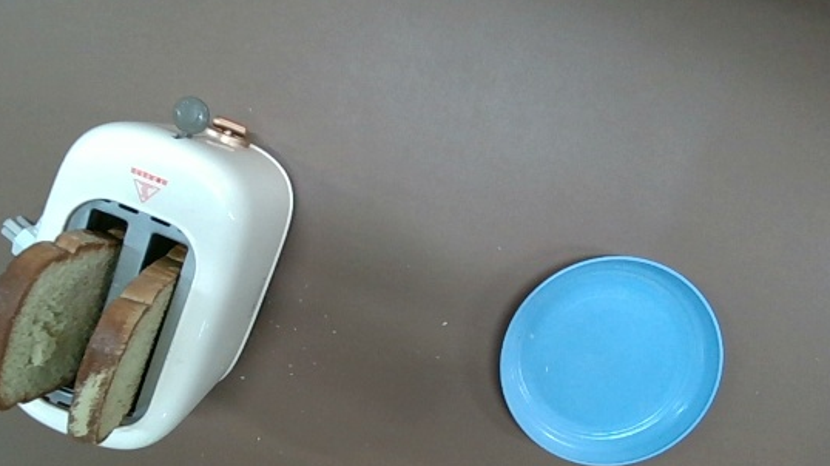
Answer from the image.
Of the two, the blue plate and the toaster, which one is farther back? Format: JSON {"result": "blue plate"}
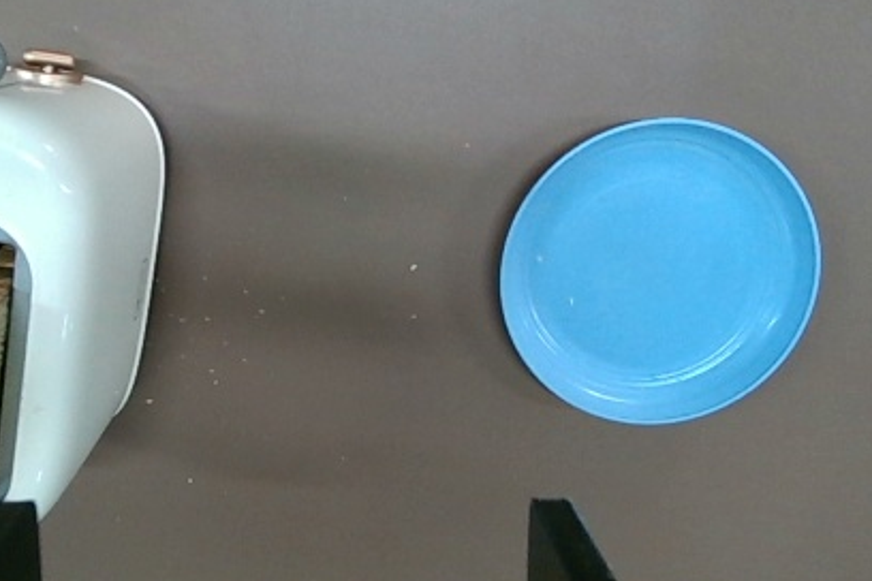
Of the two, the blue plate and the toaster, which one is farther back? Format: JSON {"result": "blue plate"}
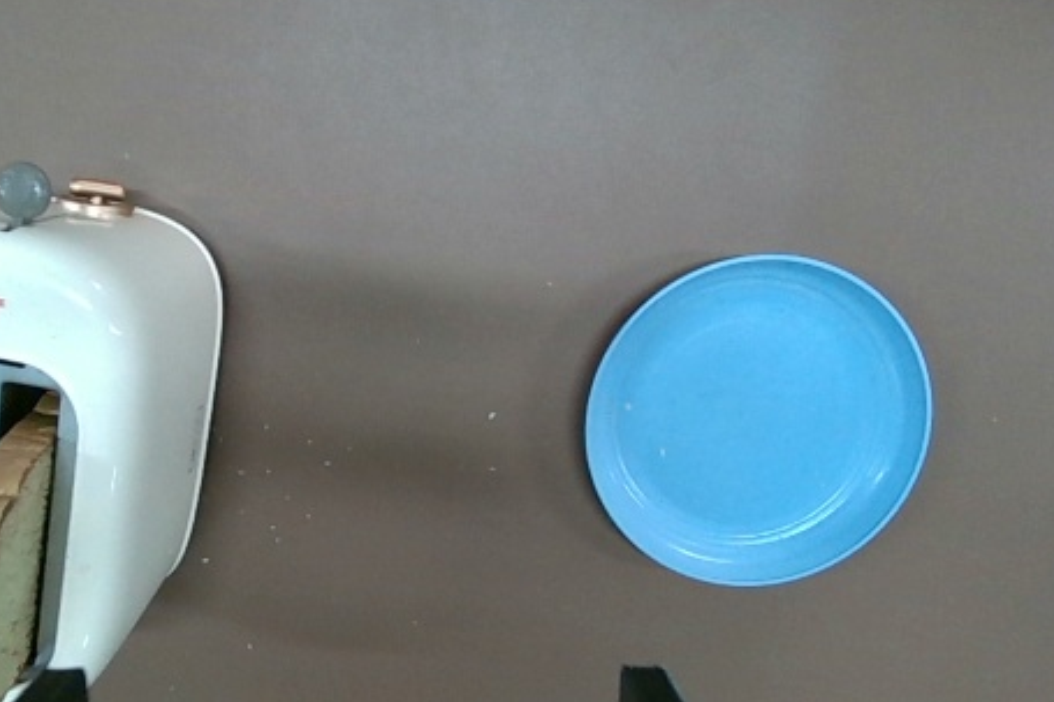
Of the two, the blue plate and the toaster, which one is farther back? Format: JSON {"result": "blue plate"}
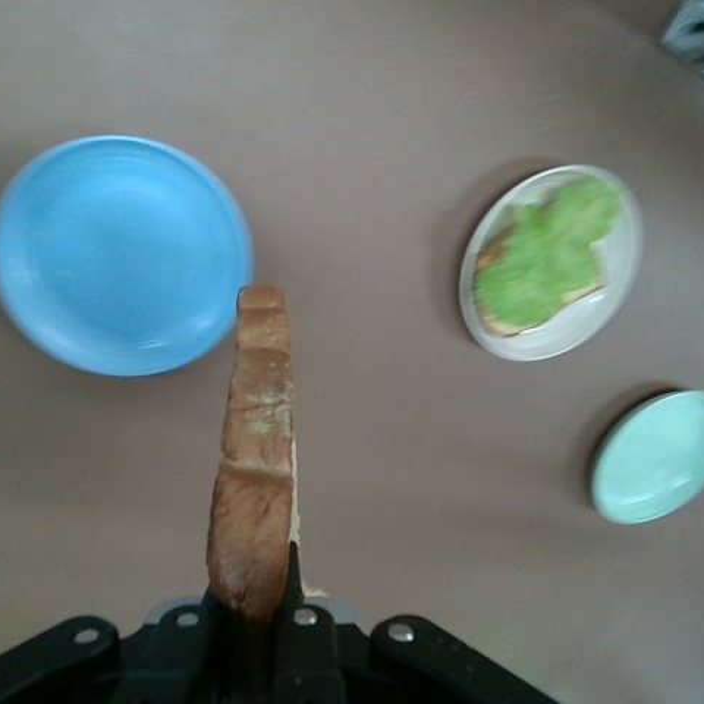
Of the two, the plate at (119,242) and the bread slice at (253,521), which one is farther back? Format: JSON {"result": "plate"}
